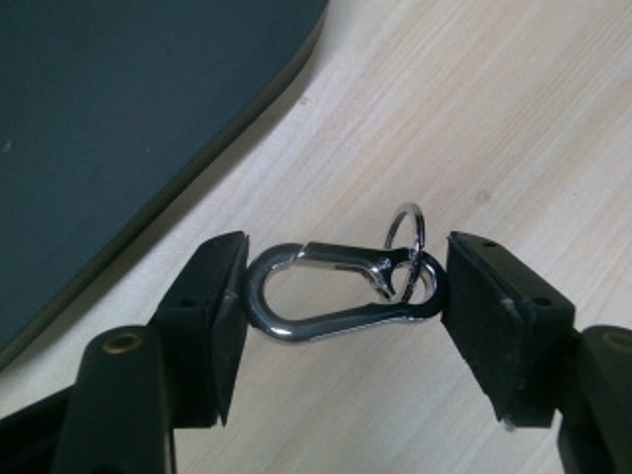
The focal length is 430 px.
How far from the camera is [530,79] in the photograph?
186 millimetres

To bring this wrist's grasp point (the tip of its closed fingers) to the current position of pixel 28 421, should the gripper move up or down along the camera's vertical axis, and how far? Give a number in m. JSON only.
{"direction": "down", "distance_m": 0.019}

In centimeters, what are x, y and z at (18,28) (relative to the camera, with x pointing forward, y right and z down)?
(16.0, -11.4, -8.0)

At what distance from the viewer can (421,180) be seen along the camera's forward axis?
17.9 cm

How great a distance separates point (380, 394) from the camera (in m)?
0.18

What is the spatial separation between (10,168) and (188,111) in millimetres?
70

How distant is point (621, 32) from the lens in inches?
7.54

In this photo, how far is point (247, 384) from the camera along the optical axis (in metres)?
0.17

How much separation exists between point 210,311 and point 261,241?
9.9 centimetres

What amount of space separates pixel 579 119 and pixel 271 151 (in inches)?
5.32

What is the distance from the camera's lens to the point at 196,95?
0.17m

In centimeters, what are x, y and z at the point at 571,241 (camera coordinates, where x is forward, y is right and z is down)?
(18.7, 11.1, 0.2)

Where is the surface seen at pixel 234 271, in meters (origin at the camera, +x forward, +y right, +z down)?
(0.088, -0.017, 0.007)

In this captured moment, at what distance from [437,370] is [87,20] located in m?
0.20

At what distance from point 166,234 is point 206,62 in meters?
0.07

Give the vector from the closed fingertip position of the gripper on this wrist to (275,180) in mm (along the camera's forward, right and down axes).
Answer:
(58, -23, -30)

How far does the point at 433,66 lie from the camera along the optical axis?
0.18 metres

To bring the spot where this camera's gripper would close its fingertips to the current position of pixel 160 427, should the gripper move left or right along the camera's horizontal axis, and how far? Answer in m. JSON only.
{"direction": "left", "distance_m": 0.026}

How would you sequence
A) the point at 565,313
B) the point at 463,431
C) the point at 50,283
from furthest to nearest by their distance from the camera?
the point at 463,431 > the point at 50,283 > the point at 565,313

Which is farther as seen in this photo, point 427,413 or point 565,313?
point 427,413

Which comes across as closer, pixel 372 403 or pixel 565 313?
pixel 565 313

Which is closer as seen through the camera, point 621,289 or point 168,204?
point 168,204

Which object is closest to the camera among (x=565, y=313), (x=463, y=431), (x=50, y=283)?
(x=565, y=313)

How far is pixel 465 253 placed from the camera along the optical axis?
3.64 inches

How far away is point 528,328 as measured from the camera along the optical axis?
71 millimetres

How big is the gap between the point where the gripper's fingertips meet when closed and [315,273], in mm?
60

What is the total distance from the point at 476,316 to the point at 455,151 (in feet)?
0.36
